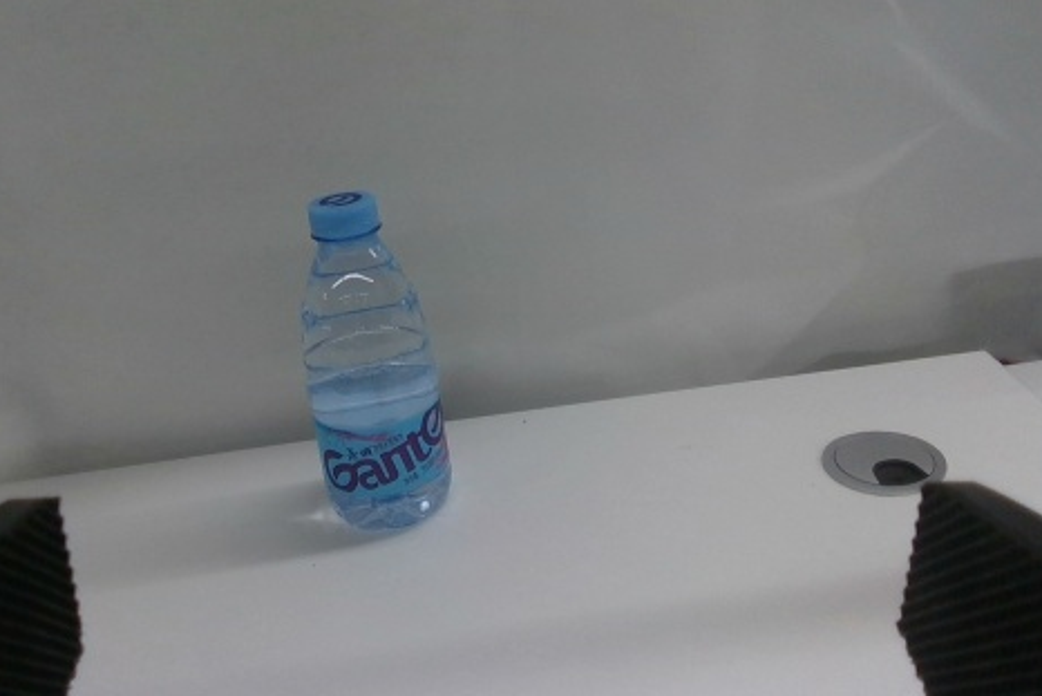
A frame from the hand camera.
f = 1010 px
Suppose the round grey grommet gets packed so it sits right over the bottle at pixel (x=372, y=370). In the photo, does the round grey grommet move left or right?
Left
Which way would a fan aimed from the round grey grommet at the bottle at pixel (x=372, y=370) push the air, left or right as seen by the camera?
Left
